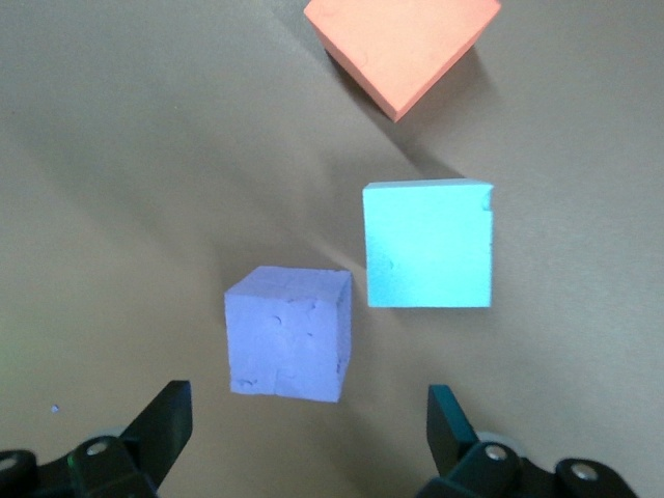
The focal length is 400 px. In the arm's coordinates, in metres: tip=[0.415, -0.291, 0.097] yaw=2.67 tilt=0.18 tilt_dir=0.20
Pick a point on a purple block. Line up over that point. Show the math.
Purple block: pixel (288, 332)
Going straight down, the gripper lands at: (328, 353)
Error right in the image ≈ -0.020 m
Error up in the image ≈ 0.011 m
Image right, in the arm's axes = (cos(yaw), sin(yaw)) = (cos(2.67), sin(2.67)) = (-0.891, 0.454)
Image up, in the arm's axes = (-sin(yaw), cos(yaw)) = (-0.454, -0.891)
Move = error right × image right + error up × image up = -0.020 × (-0.891, 0.454) + 0.011 × (-0.454, -0.891) = (0.013, -0.019) m
Goal = tip + move = (0.415, -0.291) + (0.013, -0.019) = (0.428, -0.310) m
Length of the move = √(0.013² + (-0.019)²) = 0.023 m
Lined up before moving (within 0.02 m)? 0.023 ≥ 0.02, so no
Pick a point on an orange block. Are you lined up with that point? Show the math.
Orange block: pixel (399, 47)
Going straight down, the gripper lands at: (328, 353)
Error right in the image ≈ 0.036 m
Error up in the image ≈ 0.146 m
Image right, in the arm's axes = (cos(yaw), sin(yaw)) = (cos(2.67), sin(2.67)) = (-0.891, 0.454)
Image up, in the arm's axes = (-sin(yaw), cos(yaw)) = (-0.454, -0.891)
Move = error right × image right + error up × image up = 0.036 × (-0.891, 0.454) + 0.146 × (-0.454, -0.891) = (-0.098, -0.114) m
Goal = tip + move = (0.415, -0.291) + (-0.098, -0.114) = (0.317, -0.405) m
Length of the move = √((-0.098)² + (-0.114)²) = 0.150 m
Lined up (within 0.02 m)? 0.150 ≥ 0.02, so no
